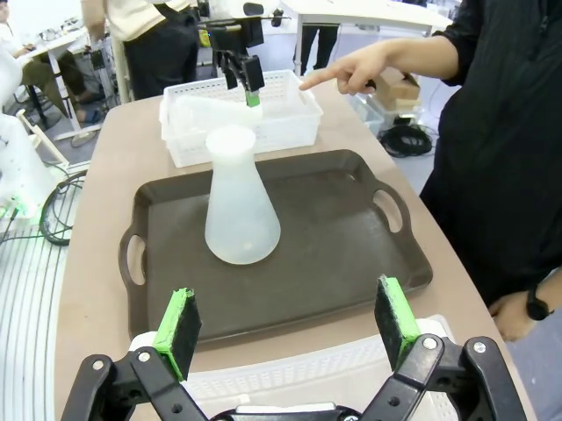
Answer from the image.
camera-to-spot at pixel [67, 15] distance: 1702 millimeters
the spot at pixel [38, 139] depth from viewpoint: 1544 millimeters
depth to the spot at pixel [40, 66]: 1836 millimeters
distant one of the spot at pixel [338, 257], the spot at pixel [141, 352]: The spot at pixel [338, 257]
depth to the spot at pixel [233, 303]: 385 millimeters
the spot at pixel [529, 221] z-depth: 363 millimeters
